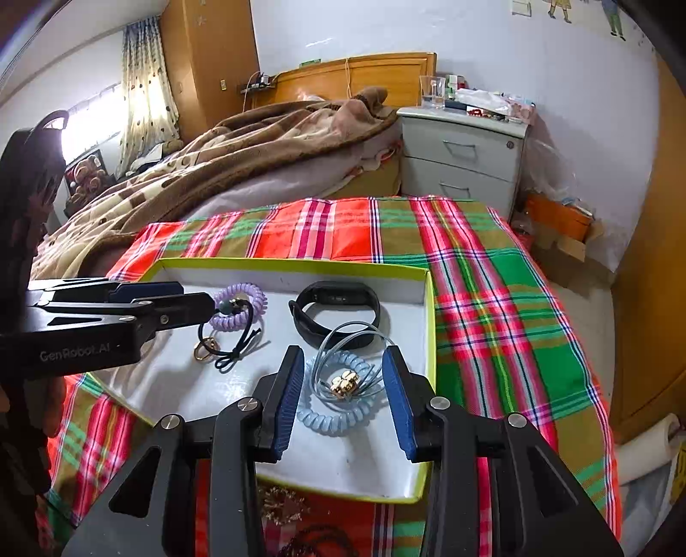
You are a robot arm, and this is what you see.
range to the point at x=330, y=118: 88.1 cm
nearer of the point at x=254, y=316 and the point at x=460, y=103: the point at x=254, y=316
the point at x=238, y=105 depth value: 154.4 cm
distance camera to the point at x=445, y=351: 16.9 cm
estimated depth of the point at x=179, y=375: 16.9 cm
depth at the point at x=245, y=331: 18.3 cm
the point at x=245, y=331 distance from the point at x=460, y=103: 95.6 cm
